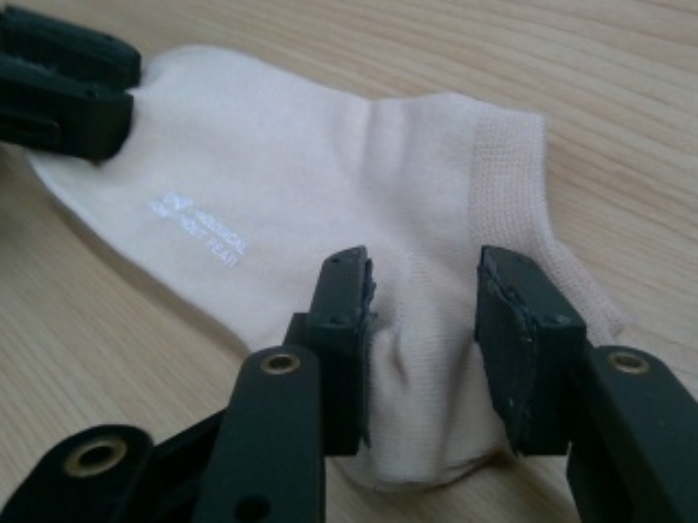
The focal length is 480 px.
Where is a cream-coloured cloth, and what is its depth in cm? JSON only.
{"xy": [272, 171], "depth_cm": 13.2}
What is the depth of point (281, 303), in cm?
10.3
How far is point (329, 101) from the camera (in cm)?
14.6
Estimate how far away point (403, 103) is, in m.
0.13
